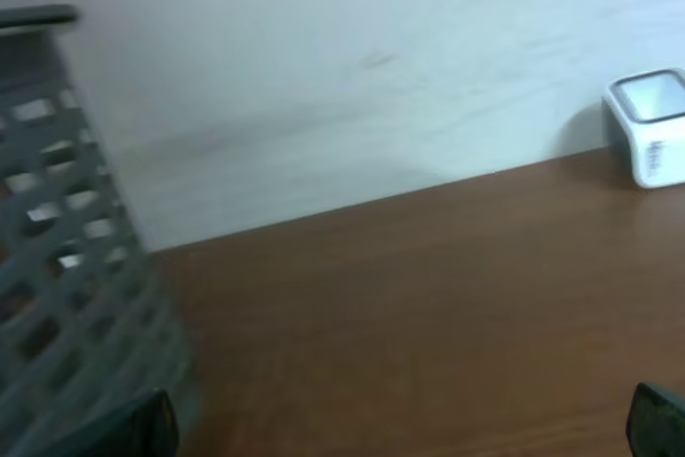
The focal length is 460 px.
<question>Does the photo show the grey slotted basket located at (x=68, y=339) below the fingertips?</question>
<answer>No.</answer>
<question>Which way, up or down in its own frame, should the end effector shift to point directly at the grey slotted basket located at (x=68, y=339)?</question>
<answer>Move down.</answer>
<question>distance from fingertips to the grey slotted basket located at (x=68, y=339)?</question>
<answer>I estimate 22.8cm.</answer>
